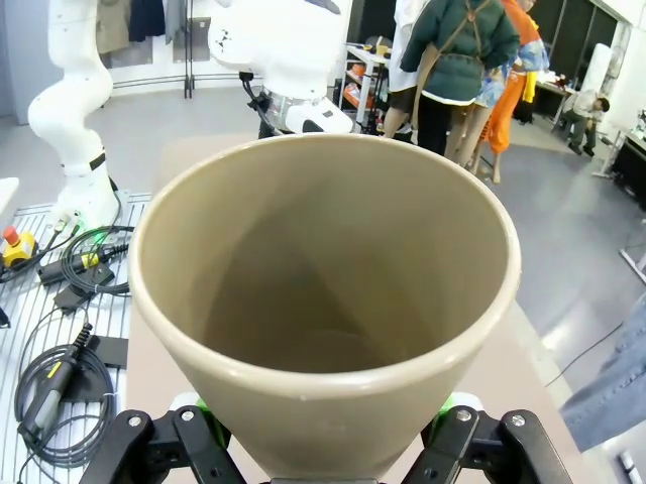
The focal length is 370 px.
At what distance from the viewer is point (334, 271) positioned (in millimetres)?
137

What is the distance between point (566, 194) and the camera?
115.59 inches

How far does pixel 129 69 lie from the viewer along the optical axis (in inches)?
124.72

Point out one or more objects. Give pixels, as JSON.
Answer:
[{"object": "cup", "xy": [333, 293]}]

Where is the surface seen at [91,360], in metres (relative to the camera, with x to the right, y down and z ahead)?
(-0.422, 0.190, 0.552)

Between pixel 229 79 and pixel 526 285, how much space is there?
3454 mm

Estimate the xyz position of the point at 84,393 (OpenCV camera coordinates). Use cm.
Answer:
(-41.7, 24.1, 51.0)

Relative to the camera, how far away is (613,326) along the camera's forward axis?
5.762 ft

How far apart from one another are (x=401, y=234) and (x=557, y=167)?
4233 millimetres

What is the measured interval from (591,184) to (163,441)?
450.1 centimetres

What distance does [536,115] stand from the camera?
4.792m

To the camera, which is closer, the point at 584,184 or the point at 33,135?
the point at 33,135

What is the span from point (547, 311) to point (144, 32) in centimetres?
410.3

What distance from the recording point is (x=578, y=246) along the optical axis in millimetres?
2323

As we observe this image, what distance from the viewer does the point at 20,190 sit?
81.29 inches

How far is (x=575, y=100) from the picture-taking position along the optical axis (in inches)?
140.29

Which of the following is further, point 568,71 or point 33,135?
point 568,71

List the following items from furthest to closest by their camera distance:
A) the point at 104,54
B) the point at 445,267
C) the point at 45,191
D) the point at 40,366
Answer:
the point at 104,54, the point at 45,191, the point at 40,366, the point at 445,267
